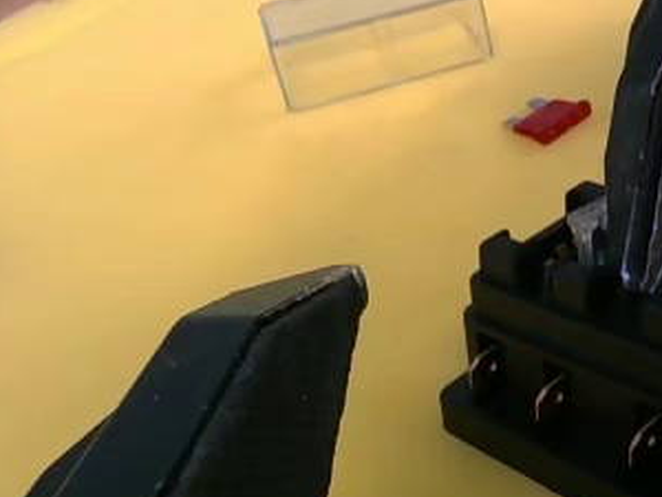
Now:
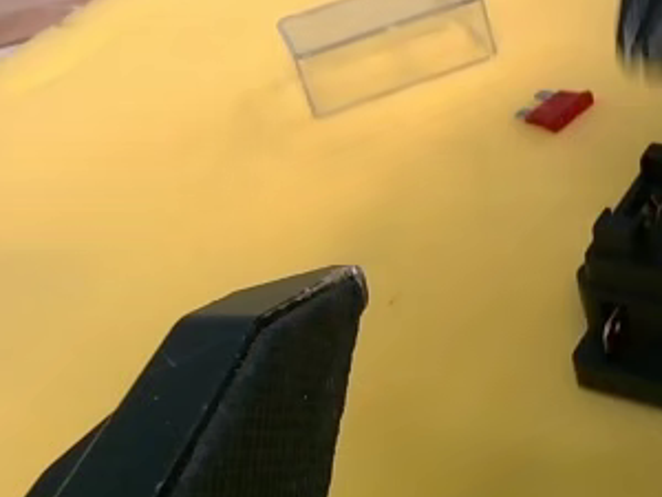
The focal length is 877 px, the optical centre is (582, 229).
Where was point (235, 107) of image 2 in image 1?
[209, 95]
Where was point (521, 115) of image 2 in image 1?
[509, 124]
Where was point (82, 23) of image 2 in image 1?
[73, 0]
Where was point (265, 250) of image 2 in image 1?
[208, 253]
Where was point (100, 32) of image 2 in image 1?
[90, 10]
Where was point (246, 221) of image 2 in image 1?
[195, 220]
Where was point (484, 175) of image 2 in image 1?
[459, 186]
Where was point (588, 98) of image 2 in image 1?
[585, 108]
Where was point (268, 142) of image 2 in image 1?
[236, 135]
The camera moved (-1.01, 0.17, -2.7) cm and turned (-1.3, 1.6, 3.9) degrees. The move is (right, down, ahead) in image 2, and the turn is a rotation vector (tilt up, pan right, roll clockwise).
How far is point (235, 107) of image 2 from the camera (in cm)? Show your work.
Same point in image 1: (209, 95)
Lens distortion: small
Without the rotation = (209, 95) rotated by (1.3, -1.6, -3.9) degrees = (169, 100)
Shift in x = 169 - 235 = -66 px
Pixels from centre = 169 - 582 = -413 px
Depth = (focal length * move right - pixels from centre * move ahead) / shift = (877 * (-1.01) - (-413) * (-2.7)) / (-66) = (-885.77 - 1115.1) / (-66) = -2000.87 / (-66) = 30.3 cm
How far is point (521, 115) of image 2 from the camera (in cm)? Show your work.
Same point in image 1: (509, 124)
Lens distortion: small
Without the rotation = (509, 124) rotated by (1.3, -1.6, -3.9) degrees = (476, 110)
Shift in x = 476 - 521 = -45 px
Pixels from centre = 476 - 582 = -106 px
Depth = (focal length * move right - pixels from centre * move ahead) / shift = (877 * (-1.01) - (-106) * (-2.7)) / (-45) = (-885.77 - 286.2) / (-45) = -1171.97 / (-45) = 26.0 cm
